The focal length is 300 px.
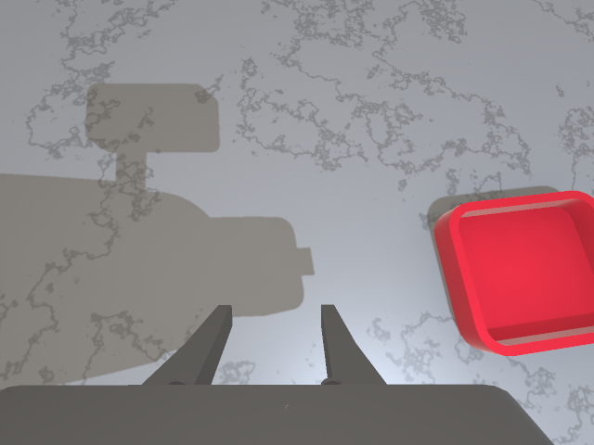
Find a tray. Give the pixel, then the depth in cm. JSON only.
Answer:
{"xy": [521, 272], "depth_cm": 20.3}

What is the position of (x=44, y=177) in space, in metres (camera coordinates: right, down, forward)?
(-0.173, -0.031, 0.208)

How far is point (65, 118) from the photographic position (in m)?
0.220

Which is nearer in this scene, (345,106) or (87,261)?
(87,261)

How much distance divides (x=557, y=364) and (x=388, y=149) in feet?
0.581

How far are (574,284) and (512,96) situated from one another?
0.149 m

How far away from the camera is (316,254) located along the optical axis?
20.3 centimetres

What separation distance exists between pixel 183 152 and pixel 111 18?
0.137m

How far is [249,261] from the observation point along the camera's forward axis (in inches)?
7.85

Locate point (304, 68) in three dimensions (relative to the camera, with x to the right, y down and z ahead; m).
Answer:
(0.006, -0.123, 0.242)

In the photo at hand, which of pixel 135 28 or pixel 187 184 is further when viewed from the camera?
pixel 135 28

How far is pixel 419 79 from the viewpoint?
244mm

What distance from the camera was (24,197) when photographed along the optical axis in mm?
203

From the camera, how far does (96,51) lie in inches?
9.30

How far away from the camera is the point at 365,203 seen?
0.702 feet

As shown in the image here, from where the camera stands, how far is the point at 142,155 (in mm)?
215

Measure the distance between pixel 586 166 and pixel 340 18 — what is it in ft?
0.743
